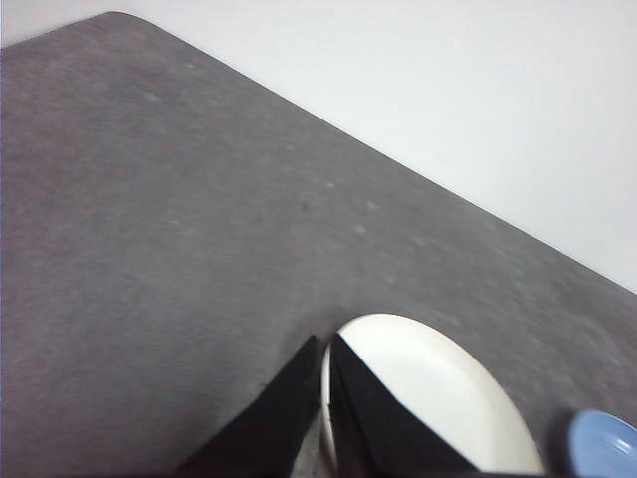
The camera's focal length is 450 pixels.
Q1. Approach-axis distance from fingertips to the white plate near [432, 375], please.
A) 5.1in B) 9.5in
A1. B)

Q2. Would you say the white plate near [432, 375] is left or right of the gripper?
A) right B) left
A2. A)

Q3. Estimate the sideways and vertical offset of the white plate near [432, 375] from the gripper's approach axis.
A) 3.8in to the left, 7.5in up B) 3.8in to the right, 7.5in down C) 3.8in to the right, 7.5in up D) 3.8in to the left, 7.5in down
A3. B)

